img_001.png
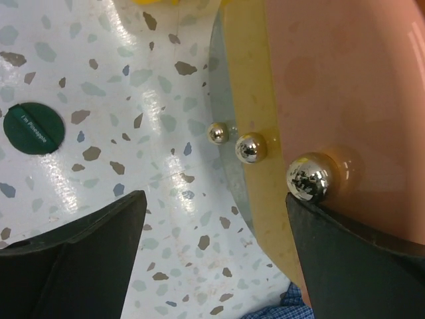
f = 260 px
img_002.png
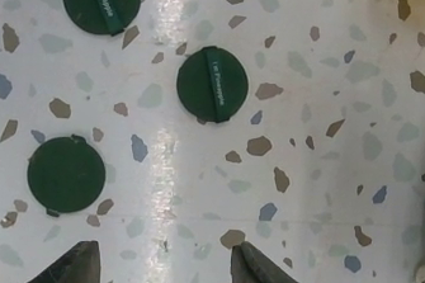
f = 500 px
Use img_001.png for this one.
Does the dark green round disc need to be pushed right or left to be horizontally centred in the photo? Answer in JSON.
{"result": "right"}
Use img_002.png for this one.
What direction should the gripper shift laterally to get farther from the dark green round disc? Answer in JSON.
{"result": "right"}
